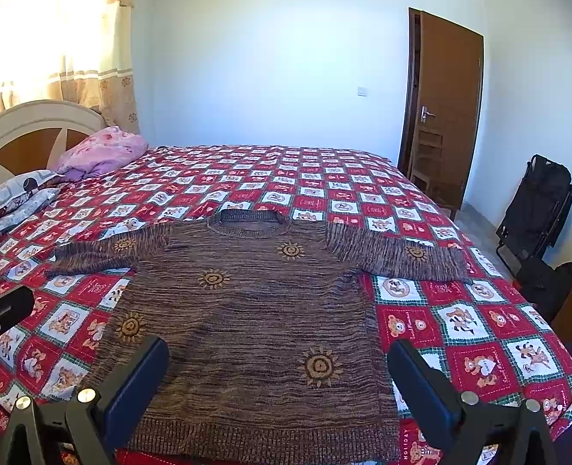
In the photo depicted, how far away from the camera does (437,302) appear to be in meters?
0.381

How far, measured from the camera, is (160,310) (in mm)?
354

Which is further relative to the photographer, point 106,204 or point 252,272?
point 106,204

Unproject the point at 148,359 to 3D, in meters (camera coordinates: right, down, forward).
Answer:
(-0.052, 0.047, 0.081)

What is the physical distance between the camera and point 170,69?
207.9cm

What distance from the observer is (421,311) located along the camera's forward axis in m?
0.369

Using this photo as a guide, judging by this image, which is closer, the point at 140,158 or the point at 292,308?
the point at 292,308

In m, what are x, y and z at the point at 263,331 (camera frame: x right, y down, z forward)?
(-0.030, 0.133, 0.337)

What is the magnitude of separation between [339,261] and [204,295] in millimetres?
248

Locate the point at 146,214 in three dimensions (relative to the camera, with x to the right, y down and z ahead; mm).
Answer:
(-398, -60, 679)

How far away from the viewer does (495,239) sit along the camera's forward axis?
6.153 feet

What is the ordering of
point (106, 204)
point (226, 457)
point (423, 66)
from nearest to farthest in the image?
1. point (226, 457)
2. point (106, 204)
3. point (423, 66)

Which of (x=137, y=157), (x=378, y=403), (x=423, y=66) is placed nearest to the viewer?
(x=378, y=403)

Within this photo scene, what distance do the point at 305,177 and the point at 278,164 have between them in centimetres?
20.0

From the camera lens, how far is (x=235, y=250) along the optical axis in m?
0.499

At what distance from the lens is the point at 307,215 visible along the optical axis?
669 millimetres

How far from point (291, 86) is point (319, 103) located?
0.296 meters

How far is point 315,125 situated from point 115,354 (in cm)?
240.2

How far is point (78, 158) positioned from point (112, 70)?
3.155 ft

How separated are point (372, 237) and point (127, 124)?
6.961 ft

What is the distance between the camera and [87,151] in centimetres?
110.2

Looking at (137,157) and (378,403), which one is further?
(137,157)

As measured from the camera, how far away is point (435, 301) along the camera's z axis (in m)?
0.384
